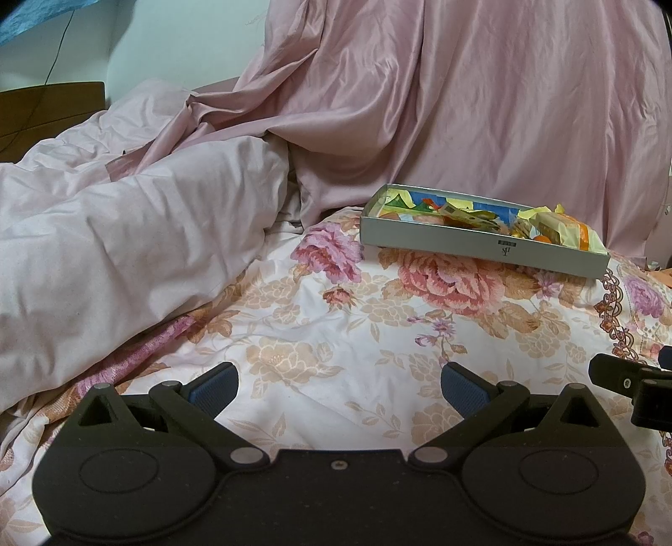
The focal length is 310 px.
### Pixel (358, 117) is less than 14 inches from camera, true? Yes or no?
no

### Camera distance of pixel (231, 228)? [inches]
14.0 inches

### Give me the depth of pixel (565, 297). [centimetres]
35.4 centimetres

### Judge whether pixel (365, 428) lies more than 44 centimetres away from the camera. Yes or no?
no

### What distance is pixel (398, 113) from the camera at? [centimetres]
51.6 centimetres

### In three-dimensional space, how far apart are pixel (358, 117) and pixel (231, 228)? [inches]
11.2 inches

